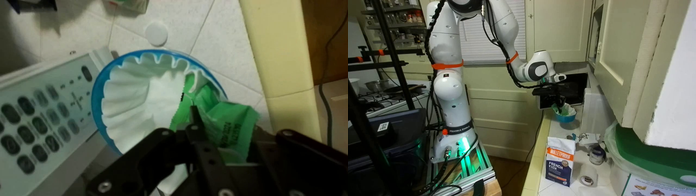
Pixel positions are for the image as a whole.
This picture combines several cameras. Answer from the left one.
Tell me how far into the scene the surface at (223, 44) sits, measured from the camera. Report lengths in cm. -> 23.7 centimetres
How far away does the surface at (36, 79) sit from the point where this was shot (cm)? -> 16.3 centimetres
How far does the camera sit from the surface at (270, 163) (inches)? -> 3.5 inches
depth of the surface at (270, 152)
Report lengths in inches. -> 3.8 inches
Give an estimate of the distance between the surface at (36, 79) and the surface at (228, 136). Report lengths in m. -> 0.157 metres
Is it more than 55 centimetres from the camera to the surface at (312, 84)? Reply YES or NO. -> NO
